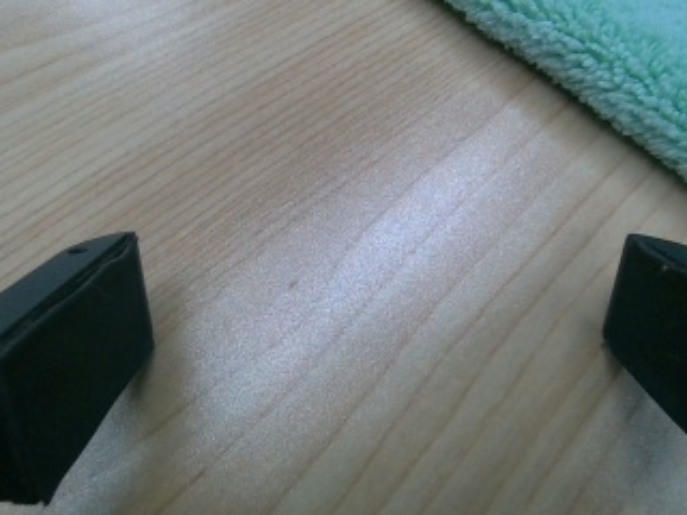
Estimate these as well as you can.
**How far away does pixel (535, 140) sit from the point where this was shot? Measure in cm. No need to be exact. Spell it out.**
twelve centimetres

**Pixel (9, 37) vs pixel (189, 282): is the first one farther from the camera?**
yes

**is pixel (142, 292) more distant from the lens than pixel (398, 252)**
no

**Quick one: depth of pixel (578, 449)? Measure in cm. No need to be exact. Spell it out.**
nine centimetres

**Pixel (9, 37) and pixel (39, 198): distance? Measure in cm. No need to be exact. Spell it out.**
five centimetres

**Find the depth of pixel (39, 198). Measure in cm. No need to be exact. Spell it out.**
eleven centimetres

